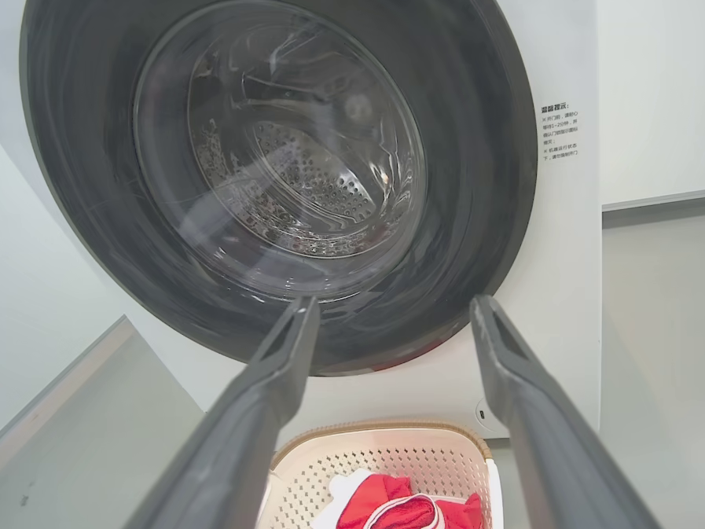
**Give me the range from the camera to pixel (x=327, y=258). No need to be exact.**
Maybe 49 centimeters.

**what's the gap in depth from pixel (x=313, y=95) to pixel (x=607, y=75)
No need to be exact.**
About 39 centimeters.

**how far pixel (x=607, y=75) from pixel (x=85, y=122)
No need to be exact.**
Somewhere around 93 centimeters.

